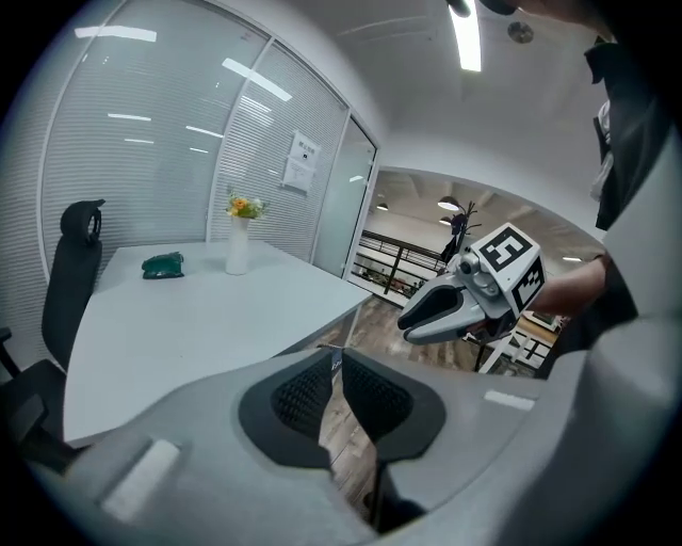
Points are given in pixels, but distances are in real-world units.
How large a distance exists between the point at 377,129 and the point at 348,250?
6.566 ft

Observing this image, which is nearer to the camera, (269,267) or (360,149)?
(269,267)

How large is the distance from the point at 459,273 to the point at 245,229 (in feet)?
2.265

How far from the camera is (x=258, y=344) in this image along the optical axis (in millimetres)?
327

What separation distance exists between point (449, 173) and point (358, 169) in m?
1.286

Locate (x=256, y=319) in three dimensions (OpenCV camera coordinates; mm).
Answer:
(-227, 137, 405)

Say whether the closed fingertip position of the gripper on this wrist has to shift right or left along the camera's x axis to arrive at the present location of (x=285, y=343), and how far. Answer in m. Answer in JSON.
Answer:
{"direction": "left", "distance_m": 0.137}

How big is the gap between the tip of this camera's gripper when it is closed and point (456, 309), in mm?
149

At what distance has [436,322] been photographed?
17.2 cm

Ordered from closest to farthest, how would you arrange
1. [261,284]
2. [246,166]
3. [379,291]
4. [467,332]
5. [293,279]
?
[467,332] < [261,284] < [293,279] < [246,166] < [379,291]

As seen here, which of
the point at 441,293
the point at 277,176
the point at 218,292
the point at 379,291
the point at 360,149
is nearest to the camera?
the point at 441,293

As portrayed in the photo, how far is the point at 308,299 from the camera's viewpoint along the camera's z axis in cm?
58.6

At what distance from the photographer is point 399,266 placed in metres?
2.585

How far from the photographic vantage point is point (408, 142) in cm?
204.0

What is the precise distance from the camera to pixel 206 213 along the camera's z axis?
838mm

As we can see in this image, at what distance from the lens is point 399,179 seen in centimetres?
290.6

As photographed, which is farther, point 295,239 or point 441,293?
point 295,239

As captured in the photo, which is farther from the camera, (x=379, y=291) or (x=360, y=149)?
(x=379, y=291)

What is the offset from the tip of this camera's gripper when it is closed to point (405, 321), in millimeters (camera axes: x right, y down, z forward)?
(89, 21, 105)

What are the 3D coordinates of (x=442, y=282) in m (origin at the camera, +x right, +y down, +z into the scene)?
(0.158, 0.018, 0.216)

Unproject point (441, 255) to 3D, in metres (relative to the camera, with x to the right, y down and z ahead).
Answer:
(1.357, -0.193, 1.879)

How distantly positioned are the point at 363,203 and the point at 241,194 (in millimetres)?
1917

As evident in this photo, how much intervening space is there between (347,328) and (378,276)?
2.169 meters

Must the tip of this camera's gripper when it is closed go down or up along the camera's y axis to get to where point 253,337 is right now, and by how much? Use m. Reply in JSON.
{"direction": "down", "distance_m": 0.109}

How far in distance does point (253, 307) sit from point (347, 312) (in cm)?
33.4

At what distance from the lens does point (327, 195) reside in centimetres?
172.4

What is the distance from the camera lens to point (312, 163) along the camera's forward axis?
1.373 m
